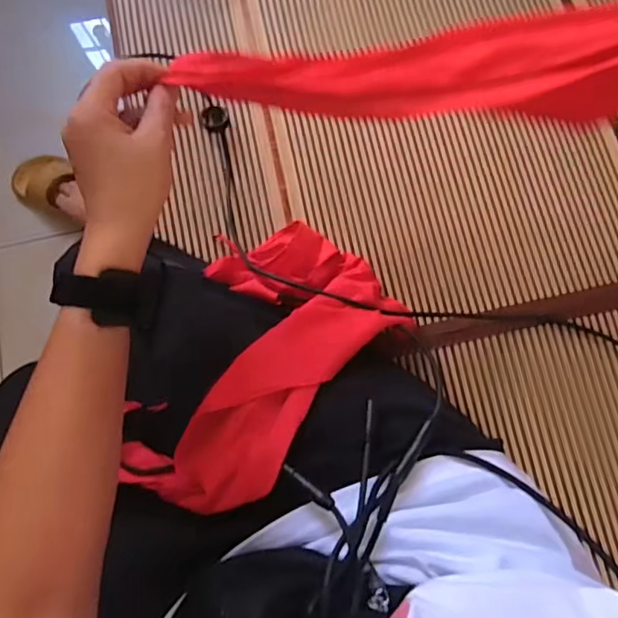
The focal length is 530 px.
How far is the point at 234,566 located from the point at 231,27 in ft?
1.831

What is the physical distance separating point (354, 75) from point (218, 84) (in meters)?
0.107

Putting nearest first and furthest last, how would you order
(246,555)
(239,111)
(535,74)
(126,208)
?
1. (126,208)
2. (535,74)
3. (246,555)
4. (239,111)

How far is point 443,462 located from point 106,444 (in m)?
0.246

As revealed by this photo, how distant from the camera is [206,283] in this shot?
1.685 feet

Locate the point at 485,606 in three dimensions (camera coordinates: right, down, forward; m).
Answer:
(0.106, 0.172, 0.355)

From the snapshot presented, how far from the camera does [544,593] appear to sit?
0.362 m

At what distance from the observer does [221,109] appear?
584mm

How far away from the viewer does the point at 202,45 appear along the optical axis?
1.948 ft

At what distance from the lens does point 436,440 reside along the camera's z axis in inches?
17.14

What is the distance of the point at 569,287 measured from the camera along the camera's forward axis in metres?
0.641

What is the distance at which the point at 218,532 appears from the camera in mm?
444

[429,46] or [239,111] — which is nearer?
[429,46]

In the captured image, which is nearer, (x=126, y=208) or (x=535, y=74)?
(x=126, y=208)

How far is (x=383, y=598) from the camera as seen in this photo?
376 millimetres

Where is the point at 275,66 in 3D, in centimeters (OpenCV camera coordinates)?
(-2.6, -19.4, 39.1)

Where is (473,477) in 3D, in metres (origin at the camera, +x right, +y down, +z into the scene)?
(0.124, 0.120, 0.430)

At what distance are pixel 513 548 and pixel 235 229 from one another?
38.6 cm

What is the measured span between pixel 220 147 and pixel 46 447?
14.83 inches

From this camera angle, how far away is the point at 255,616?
1.189 ft

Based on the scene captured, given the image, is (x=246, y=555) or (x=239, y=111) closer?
(x=246, y=555)

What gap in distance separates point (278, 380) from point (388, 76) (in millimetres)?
257

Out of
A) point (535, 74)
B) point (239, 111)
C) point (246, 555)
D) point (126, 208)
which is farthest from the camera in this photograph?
point (239, 111)
